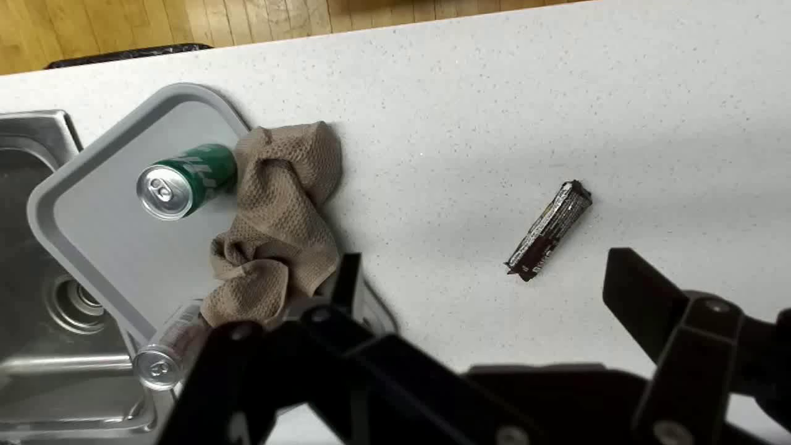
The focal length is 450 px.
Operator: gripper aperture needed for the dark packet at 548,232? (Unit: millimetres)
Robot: about 35 millimetres
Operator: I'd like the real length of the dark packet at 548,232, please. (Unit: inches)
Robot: about 4.8 inches
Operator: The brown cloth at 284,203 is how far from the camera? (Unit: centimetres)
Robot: about 46.2 centimetres
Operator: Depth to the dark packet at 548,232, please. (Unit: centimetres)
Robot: about 49.4 centimetres
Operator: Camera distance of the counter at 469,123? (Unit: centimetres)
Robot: about 48.3 centimetres
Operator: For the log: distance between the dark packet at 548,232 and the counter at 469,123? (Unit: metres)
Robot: about 0.146 metres
